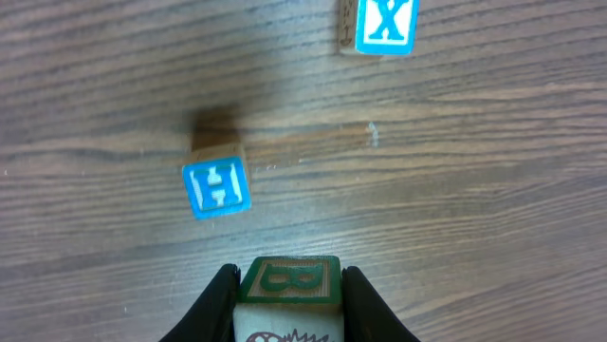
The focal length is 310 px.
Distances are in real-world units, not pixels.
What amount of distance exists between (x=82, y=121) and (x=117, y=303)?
0.398 ft

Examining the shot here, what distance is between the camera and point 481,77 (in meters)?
0.193

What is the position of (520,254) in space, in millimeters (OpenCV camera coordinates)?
(180, 69, 250)

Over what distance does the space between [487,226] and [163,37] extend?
0.828ft

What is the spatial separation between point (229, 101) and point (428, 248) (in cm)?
17.8

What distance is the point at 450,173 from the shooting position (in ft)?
0.698

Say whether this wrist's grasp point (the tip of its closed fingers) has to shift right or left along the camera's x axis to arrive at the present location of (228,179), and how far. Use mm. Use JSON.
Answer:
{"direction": "left", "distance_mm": 36}

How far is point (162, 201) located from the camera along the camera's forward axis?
0.607 ft

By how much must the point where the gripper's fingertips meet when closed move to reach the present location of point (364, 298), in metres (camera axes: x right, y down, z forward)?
(0.015, -0.005, -0.023)

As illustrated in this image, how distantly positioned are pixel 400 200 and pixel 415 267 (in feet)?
0.200

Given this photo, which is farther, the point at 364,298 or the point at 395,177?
the point at 395,177

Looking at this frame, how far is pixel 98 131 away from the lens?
6.52 inches

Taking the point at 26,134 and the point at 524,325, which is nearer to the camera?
the point at 26,134

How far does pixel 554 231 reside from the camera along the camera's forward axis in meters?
0.248

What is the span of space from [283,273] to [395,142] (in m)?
0.136

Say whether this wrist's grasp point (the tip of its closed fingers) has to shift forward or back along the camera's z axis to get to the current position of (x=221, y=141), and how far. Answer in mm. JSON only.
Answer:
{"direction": "forward", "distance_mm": 84}

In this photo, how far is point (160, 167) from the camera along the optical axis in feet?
0.583

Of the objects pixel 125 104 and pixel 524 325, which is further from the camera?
pixel 524 325

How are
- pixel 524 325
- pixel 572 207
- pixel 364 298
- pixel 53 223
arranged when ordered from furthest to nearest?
1. pixel 524 325
2. pixel 572 207
3. pixel 53 223
4. pixel 364 298

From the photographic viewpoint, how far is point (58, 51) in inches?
5.93

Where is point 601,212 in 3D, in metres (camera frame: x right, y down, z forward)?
(0.245, 0.035, 0.249)

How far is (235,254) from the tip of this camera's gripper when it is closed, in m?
0.120

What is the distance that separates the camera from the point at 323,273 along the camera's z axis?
89mm

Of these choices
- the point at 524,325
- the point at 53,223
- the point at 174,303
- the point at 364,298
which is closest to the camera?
the point at 364,298

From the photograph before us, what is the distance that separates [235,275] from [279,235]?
12.2cm

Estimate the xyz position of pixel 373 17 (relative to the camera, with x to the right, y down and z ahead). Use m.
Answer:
(0.034, -0.071, 0.142)

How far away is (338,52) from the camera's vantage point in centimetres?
17.4
